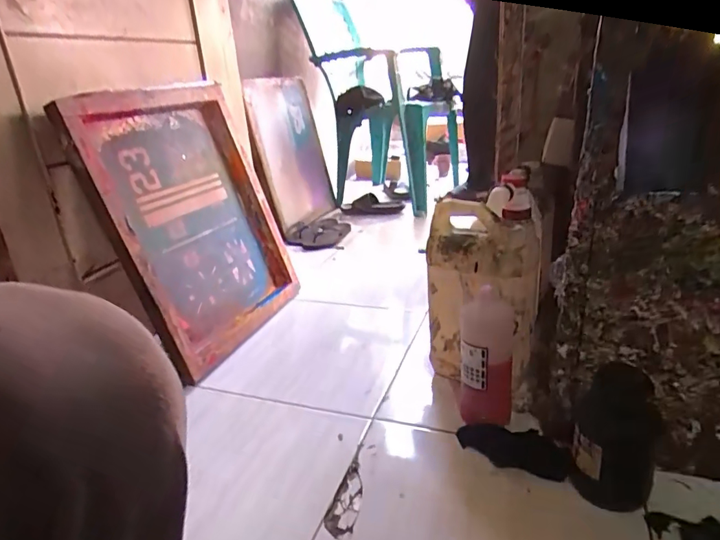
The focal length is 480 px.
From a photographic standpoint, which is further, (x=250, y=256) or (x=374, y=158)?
(x=374, y=158)

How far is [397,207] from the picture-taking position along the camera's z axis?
2.008m

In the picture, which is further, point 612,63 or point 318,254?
point 318,254

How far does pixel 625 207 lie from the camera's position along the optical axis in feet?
1.864

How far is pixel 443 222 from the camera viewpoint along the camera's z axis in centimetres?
89.1

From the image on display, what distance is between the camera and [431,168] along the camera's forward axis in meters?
2.353

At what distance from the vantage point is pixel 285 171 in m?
1.943

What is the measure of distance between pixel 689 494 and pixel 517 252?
0.395 m

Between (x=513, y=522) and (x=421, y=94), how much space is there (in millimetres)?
1822

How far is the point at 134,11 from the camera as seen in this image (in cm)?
115.2

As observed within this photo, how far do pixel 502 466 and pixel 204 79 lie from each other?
3.989ft

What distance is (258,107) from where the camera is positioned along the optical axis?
1860mm

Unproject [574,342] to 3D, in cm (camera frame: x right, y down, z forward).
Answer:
(29.5, 9.9, 66.7)

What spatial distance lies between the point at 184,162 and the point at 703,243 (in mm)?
1026

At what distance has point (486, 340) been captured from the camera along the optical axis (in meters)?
0.788

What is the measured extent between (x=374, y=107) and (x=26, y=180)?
5.469ft

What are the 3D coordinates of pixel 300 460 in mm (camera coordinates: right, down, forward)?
(-96, 308, 785)

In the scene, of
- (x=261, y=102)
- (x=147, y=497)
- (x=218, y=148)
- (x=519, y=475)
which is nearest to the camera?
(x=147, y=497)

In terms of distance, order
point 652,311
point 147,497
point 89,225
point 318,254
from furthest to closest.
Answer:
point 318,254 > point 89,225 > point 652,311 > point 147,497

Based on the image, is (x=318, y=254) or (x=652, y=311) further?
(x=318, y=254)

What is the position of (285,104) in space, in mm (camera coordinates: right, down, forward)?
(-319, -705, 2067)

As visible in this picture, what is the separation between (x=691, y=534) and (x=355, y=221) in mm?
1564

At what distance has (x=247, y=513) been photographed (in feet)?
2.313
